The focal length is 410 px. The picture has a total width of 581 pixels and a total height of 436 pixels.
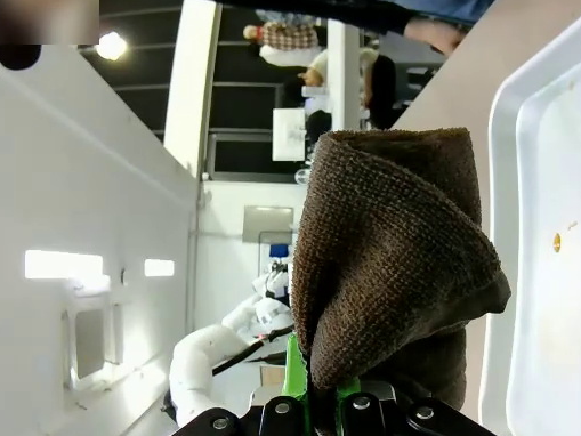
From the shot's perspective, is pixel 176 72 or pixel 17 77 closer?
pixel 17 77

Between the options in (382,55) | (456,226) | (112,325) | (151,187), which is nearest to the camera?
(456,226)

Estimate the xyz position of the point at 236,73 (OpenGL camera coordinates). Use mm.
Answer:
(-767, 2046, -5650)

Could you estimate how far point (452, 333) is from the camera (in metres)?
0.130

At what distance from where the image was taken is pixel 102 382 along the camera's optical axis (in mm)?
2899

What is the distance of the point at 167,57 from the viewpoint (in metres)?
5.419

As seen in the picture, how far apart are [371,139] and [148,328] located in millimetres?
4355

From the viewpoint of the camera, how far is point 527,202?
0.350m

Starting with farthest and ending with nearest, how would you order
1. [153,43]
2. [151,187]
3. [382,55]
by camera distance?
1. [153,43]
2. [151,187]
3. [382,55]

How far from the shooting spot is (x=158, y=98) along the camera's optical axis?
5387mm

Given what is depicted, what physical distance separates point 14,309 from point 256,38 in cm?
407.2

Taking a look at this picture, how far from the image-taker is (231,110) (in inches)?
222.69

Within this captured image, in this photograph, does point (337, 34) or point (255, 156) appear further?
point (255, 156)

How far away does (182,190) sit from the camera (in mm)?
5138

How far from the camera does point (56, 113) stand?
92.38 inches

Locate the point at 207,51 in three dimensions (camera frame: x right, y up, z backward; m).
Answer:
(-1.179, 2.335, -5.483)

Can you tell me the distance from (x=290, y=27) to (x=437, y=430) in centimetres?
495.3

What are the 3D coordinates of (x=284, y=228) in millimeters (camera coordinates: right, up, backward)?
(-78, -145, -5623)

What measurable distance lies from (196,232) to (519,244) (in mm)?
5423

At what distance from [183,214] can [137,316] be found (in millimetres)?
1815

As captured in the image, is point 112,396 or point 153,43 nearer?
point 112,396

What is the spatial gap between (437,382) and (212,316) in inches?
221.73

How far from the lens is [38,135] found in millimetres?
2171
